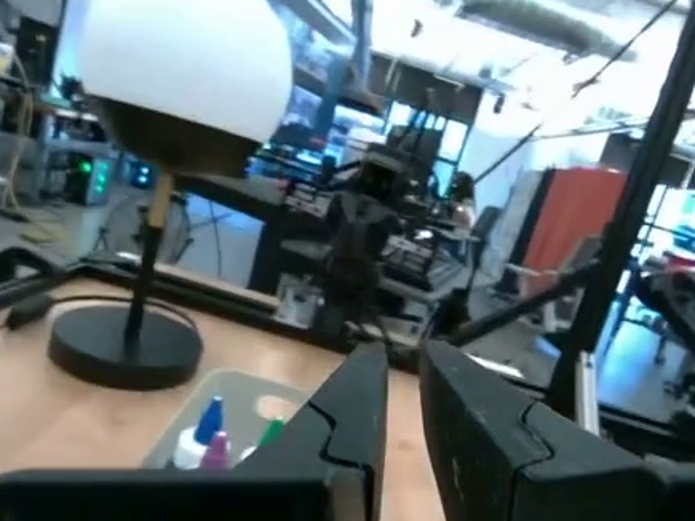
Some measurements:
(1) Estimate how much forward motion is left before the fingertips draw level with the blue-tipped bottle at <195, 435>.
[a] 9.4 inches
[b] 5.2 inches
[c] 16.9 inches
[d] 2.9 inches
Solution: b
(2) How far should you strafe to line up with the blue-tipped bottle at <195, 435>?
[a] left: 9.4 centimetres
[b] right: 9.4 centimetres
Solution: a
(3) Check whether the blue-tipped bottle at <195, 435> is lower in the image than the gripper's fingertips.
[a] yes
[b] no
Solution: a
